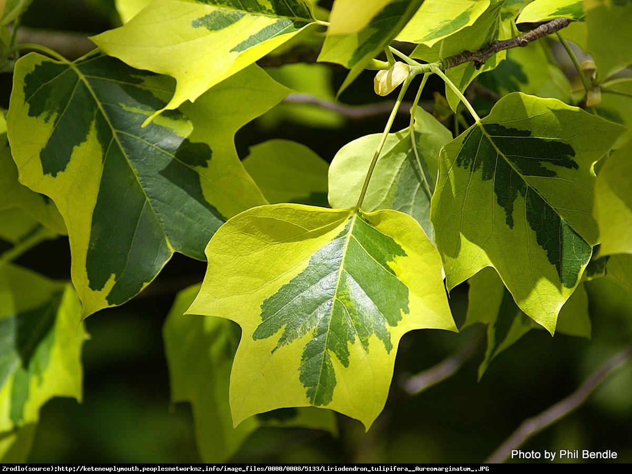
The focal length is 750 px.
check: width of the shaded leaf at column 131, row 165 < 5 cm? No.
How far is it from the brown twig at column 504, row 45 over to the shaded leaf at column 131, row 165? 18.4 cm.
